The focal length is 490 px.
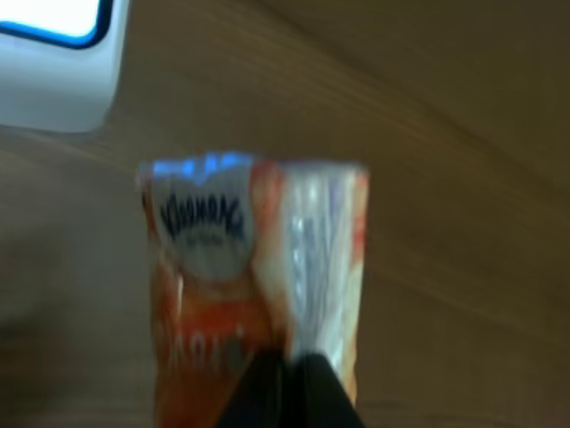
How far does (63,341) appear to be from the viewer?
0.259 meters

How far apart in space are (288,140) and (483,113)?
0.195 metres

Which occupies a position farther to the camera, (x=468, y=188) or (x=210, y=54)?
(x=468, y=188)

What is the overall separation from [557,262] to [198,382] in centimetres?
50.4

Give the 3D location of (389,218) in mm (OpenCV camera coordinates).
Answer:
(84, 3, 390)

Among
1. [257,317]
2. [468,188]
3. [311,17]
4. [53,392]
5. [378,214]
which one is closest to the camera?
[257,317]

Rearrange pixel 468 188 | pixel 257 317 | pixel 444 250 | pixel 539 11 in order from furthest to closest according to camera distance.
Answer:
pixel 468 188 → pixel 444 250 → pixel 539 11 → pixel 257 317

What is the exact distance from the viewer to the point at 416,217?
407mm

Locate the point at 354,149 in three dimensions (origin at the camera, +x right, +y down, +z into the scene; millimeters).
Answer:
(55, -51, 382)

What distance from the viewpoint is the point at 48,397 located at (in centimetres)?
25.2

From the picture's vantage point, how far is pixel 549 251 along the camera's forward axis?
501mm

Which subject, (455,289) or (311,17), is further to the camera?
(455,289)

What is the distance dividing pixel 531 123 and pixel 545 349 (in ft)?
0.725

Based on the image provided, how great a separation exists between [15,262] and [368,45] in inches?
11.28

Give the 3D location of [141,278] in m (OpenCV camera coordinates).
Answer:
(-0.082, 0.037, 0.284)

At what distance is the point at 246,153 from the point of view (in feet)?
1.086

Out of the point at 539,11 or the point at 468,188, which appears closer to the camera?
the point at 539,11

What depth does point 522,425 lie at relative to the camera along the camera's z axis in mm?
439

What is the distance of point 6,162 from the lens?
25.7cm

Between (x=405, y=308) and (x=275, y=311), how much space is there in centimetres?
31.0

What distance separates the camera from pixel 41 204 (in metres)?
0.262

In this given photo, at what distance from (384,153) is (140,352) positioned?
0.240 m

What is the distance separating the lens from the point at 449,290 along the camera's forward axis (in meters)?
0.414
